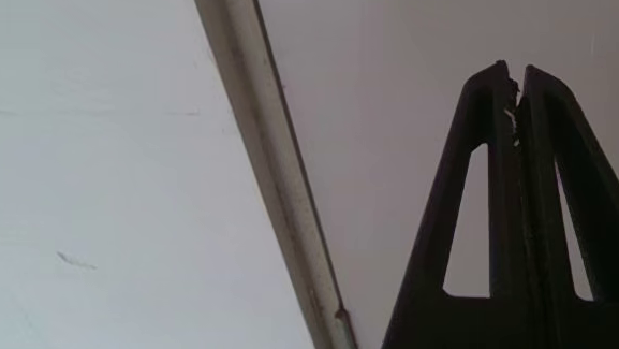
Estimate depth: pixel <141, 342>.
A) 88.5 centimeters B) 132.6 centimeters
A)
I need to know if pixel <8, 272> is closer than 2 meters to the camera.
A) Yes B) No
A)
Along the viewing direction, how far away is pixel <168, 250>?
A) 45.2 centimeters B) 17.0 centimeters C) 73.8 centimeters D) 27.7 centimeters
C)
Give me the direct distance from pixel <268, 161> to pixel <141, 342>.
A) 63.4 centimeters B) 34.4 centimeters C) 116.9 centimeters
B)
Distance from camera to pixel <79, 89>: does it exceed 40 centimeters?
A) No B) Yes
B)
